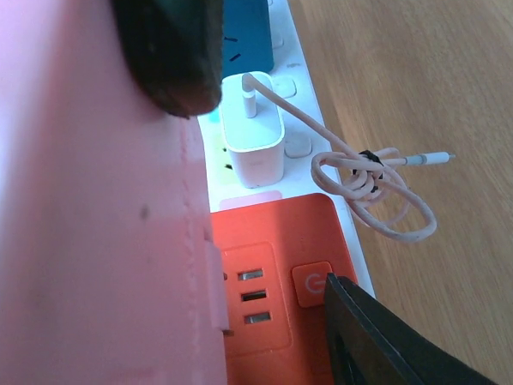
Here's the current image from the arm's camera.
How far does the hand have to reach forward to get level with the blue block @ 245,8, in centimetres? 12cm
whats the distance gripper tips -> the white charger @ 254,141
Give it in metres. 0.07m
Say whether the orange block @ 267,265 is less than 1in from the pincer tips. yes
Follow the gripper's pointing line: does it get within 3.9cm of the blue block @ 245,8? no
